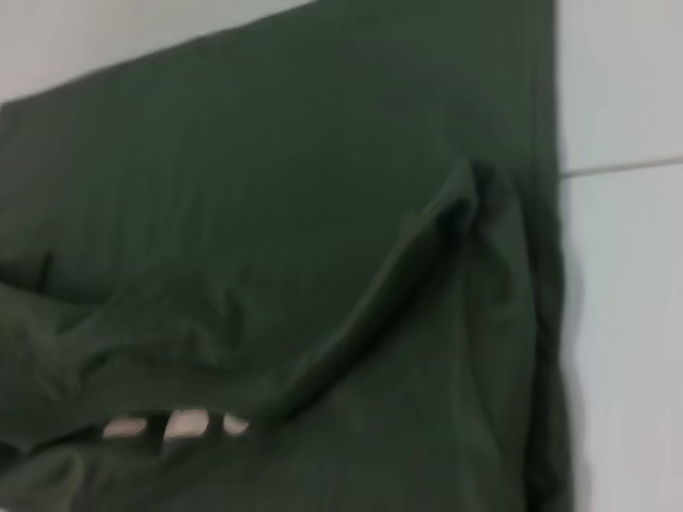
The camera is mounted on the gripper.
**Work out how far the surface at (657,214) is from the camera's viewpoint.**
301 mm

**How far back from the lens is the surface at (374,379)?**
322 mm

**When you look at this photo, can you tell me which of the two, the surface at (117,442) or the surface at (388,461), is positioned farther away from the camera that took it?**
The surface at (117,442)

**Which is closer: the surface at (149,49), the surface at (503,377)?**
The surface at (503,377)

